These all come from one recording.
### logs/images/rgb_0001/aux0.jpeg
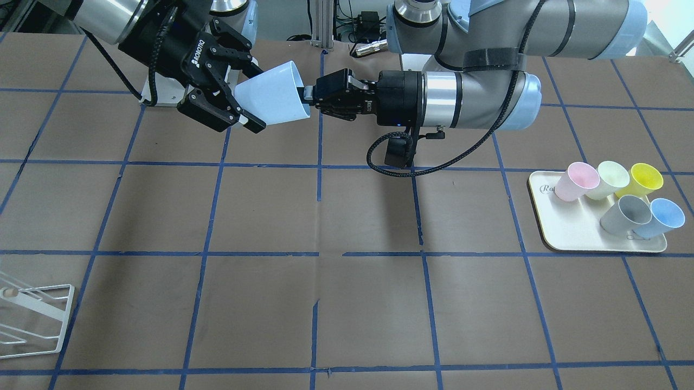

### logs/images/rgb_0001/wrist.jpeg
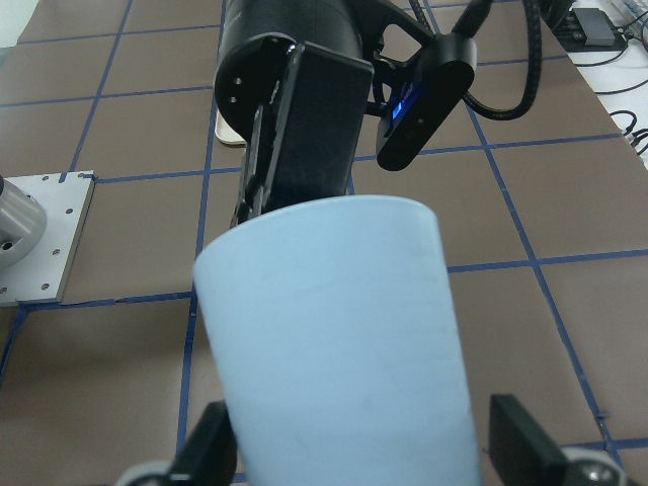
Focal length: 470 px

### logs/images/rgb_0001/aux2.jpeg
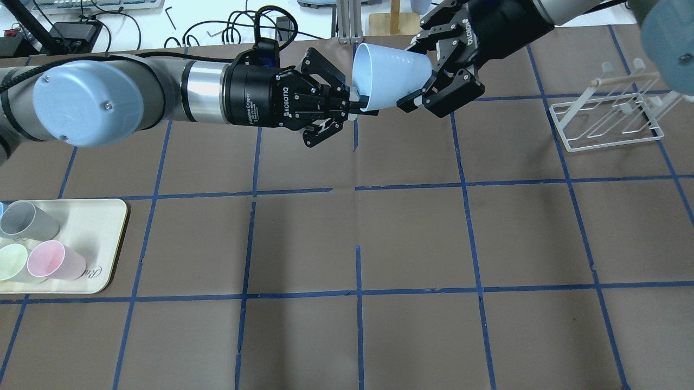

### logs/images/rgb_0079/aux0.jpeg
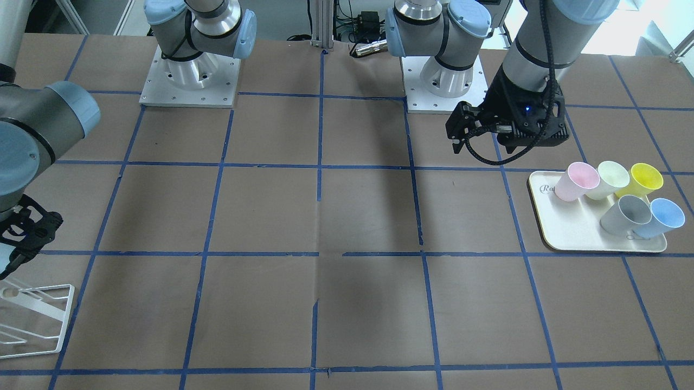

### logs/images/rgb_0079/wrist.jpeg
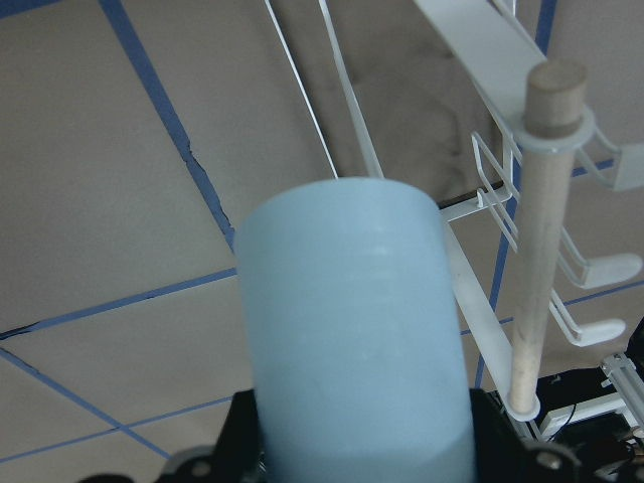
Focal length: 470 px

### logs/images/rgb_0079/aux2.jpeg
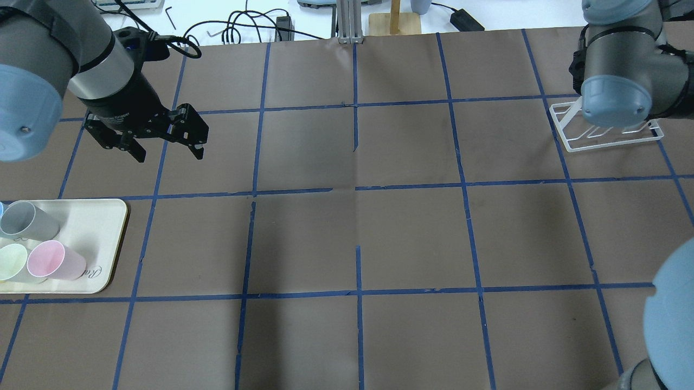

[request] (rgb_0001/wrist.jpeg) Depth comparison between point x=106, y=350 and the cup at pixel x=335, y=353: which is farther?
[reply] Point x=106, y=350.
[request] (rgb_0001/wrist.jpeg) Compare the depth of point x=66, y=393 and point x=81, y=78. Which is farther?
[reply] Point x=81, y=78.
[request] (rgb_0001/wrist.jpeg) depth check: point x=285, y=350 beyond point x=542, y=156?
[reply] No.
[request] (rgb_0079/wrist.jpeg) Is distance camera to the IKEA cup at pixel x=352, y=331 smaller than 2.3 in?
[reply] No.
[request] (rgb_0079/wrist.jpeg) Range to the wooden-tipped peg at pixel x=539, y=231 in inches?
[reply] 5.8 in.
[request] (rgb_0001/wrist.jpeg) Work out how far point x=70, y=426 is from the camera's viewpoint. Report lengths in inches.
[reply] 22.0 in.
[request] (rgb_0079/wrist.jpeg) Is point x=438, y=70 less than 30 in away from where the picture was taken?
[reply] Yes.
